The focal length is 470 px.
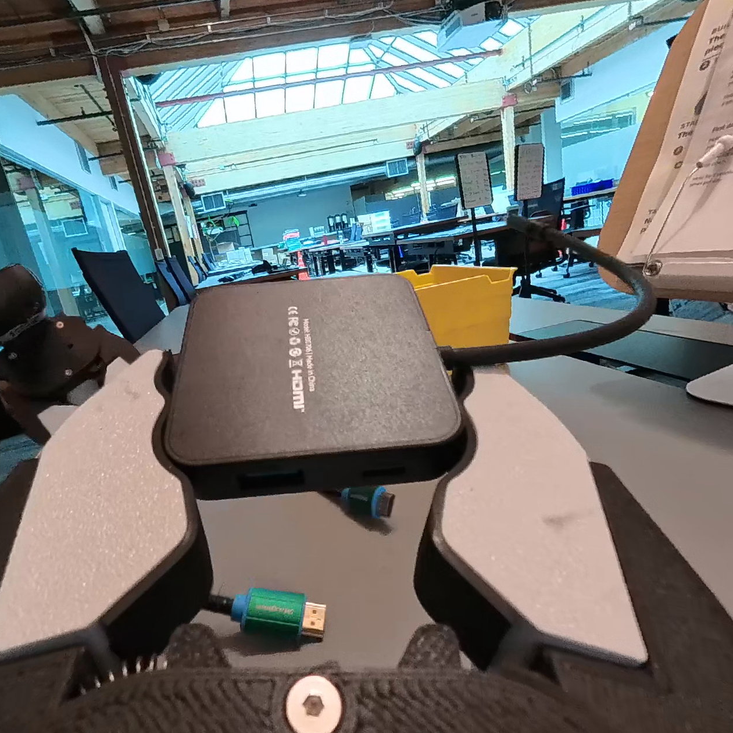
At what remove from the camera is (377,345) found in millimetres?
110

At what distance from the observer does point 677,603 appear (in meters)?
0.069

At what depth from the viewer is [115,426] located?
0.293 feet

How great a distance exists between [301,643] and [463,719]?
17.8cm

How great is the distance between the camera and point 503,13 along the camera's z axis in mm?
4818

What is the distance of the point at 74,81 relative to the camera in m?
4.606

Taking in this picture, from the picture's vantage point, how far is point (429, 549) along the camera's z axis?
0.244 feet

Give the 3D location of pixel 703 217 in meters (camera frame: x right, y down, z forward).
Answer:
(0.218, -0.096, 0.342)

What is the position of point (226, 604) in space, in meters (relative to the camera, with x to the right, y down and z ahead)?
(-0.067, 0.112, 0.208)

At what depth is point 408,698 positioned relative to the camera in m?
0.050

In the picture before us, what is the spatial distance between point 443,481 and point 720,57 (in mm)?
435

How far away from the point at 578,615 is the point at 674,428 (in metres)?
0.337

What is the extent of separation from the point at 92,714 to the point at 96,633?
0.50 inches

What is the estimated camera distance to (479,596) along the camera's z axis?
0.067 meters

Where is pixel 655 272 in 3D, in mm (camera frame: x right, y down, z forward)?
(194, -62, 350)

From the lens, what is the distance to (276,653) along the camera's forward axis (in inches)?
7.72

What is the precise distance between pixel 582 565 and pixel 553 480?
0.018 metres
